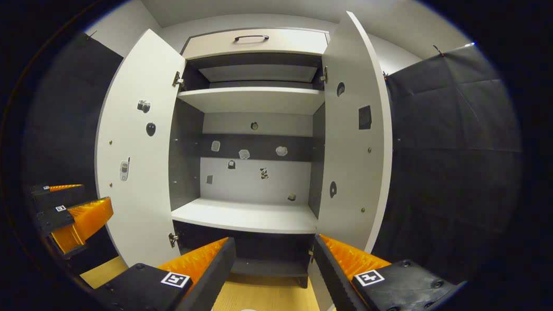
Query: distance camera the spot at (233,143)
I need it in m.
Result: Maybe 0.73 m.
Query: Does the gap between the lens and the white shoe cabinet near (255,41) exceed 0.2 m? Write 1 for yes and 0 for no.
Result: 1
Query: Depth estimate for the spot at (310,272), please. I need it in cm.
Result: 39 cm from the camera.
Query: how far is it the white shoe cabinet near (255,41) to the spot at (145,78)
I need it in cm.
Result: ~36 cm
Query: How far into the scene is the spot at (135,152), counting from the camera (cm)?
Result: Roughly 30 cm.
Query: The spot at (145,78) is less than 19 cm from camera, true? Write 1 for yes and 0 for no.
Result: 0
